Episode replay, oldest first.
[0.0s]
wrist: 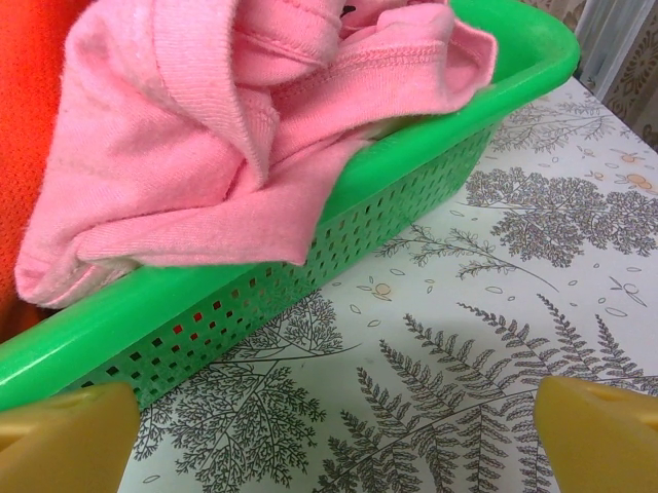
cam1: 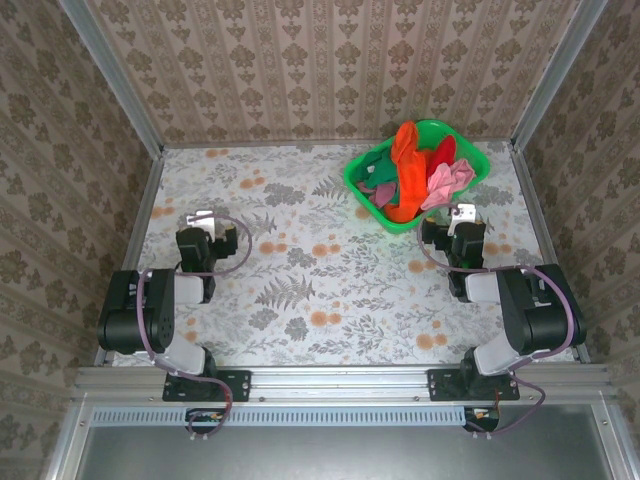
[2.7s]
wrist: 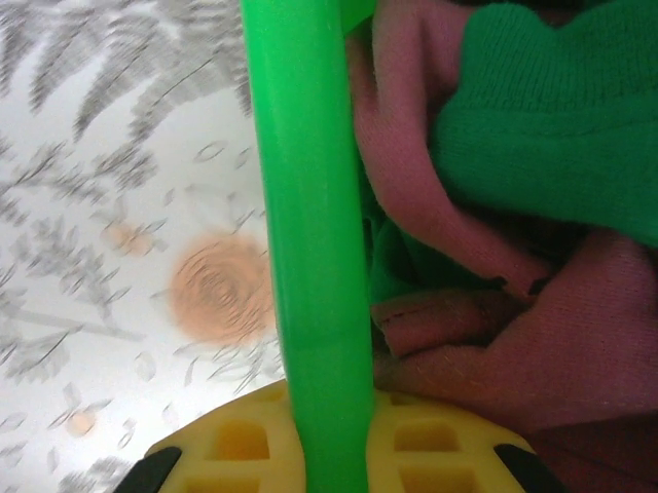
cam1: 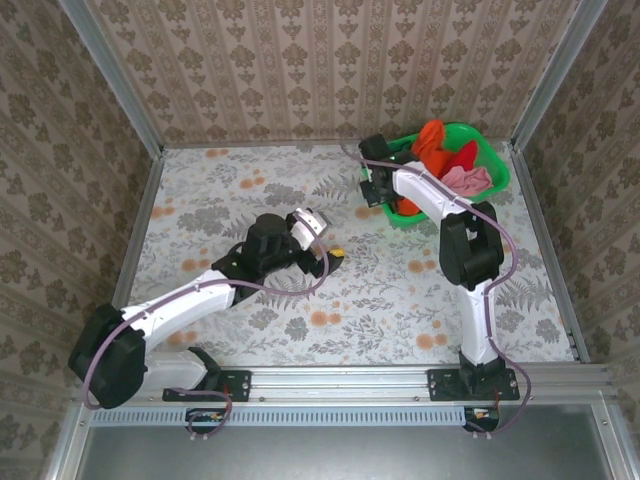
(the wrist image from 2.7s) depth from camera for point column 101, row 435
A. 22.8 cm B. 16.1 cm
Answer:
B
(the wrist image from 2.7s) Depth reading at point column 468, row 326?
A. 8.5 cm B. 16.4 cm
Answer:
A
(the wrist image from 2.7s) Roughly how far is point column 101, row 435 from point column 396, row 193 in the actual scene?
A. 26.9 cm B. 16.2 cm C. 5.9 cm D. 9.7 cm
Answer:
B
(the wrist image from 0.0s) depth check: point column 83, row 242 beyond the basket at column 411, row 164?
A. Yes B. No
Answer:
B
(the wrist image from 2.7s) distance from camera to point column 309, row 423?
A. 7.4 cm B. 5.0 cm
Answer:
A
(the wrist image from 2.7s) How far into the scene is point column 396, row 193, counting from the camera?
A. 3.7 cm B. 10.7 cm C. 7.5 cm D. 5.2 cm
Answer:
C
